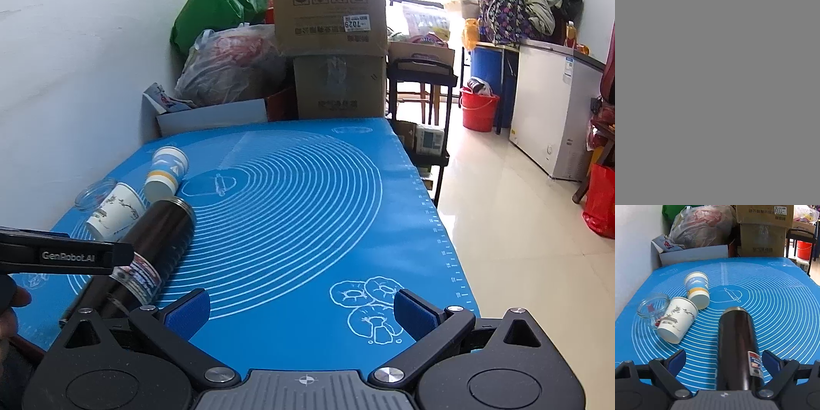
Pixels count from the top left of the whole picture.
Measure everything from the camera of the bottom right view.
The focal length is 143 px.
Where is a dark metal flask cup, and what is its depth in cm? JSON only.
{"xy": [737, 342], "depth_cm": 19.5}
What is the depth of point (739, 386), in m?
0.140
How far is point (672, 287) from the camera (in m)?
0.472
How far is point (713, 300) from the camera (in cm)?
39.4
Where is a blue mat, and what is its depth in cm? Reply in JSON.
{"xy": [791, 311], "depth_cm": 33.4}
